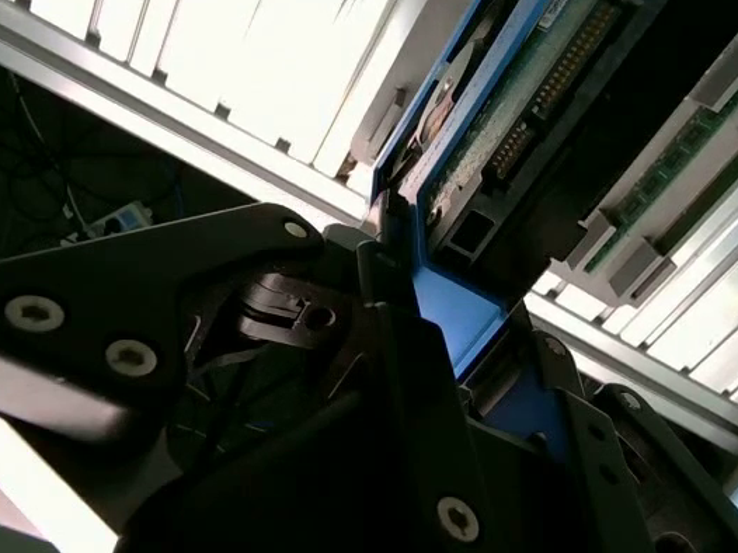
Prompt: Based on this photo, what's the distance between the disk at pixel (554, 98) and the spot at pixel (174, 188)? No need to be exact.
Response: Around 123 centimetres

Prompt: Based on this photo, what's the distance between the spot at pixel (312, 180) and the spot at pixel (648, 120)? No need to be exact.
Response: Around 25 centimetres

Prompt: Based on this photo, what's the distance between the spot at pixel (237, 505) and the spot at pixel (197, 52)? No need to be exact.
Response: Around 30 centimetres

